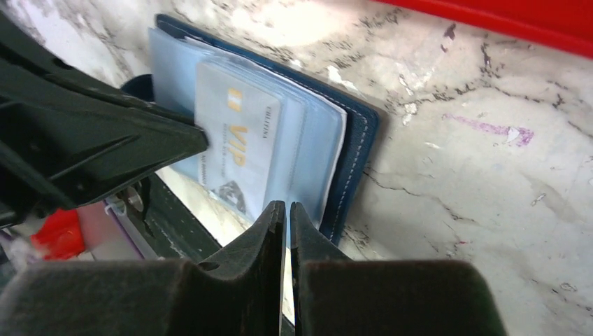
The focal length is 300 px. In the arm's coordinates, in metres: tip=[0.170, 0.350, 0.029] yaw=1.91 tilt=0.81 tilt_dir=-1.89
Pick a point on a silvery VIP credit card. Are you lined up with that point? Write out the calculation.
Silvery VIP credit card: pixel (238, 108)
Going straight down, the gripper lands at: (309, 194)
Error right in the picture ≈ -0.035 m
Error up in the picture ≈ 0.043 m
Picture right, in the arm's axes = (cos(yaw), sin(yaw)) = (cos(1.91), sin(1.91)) = (-0.333, 0.943)
Picture up, in the arm's axes = (-sin(yaw), cos(yaw)) = (-0.943, -0.333)
Move = error right × picture right + error up × picture up = -0.035 × (-0.333, 0.943) + 0.043 × (-0.943, -0.333) = (-0.029, -0.047) m
New position = tip + move = (0.170, 0.350) + (-0.029, -0.047) = (0.141, 0.303) m
Length of the move = √((-0.029)² + (-0.047)²) = 0.055 m
Lined up (within 0.02 m)? 0.055 ≥ 0.02, so no
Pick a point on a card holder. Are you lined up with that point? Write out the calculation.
Card holder: pixel (363, 115)
Going straight down, the gripper lands at: (309, 194)
Error right in the picture ≈ 0.031 m
Error up in the picture ≈ 0.048 m
Picture right, in the arm's axes = (cos(yaw), sin(yaw)) = (cos(1.91), sin(1.91)) = (-0.333, 0.943)
Picture up, in the arm's axes = (-sin(yaw), cos(yaw)) = (-0.943, -0.333)
Move = error right × picture right + error up × picture up = 0.031 × (-0.333, 0.943) + 0.048 × (-0.943, -0.333) = (-0.056, 0.013) m
New position = tip + move = (0.170, 0.350) + (-0.056, 0.013) = (0.114, 0.363) m
Length of the move = √((-0.056)² + 0.013²) = 0.057 m
Lined up (within 0.02 m)? 0.057 ≥ 0.02, so no
